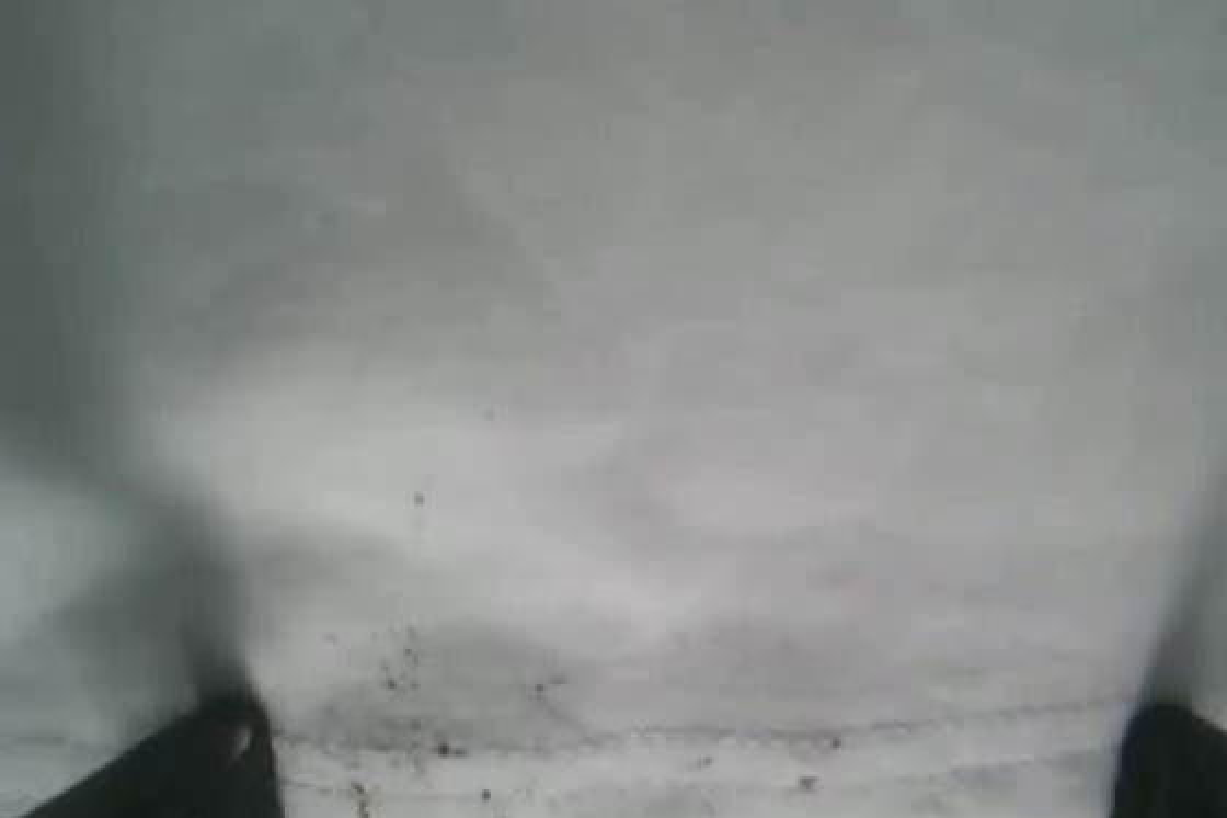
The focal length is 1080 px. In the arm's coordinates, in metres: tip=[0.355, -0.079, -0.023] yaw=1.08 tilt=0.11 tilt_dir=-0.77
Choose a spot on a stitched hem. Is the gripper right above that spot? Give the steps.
Stitched hem: pixel (702, 766)
Where the gripper would land: (693, 770)
Offset right in the image ≈ 0.001 m
Offset up in the image ≈ 0.003 m
Image right, in the arm's axes = (cos(yaw), sin(yaw)) = (cos(1.08), sin(1.08)) = (0.471, 0.882)
Image up, in the arm's axes = (-sin(yaw), cos(yaw)) = (-0.882, 0.471)
Move = offset right · image right + offset up · image up = 0.001 · (0.471, 0.882) + 0.003 · (-0.882, 0.471) = (-0.002, 0.002) m
Target = tip + move = (0.355, -0.079) + (-0.002, 0.002) = (0.353, -0.077) m
Length of the move = √((-0.002)² + 0.002²) = 0.003 m
Lined up (within 0.02 m)? 0.003 < 0.02, so yes
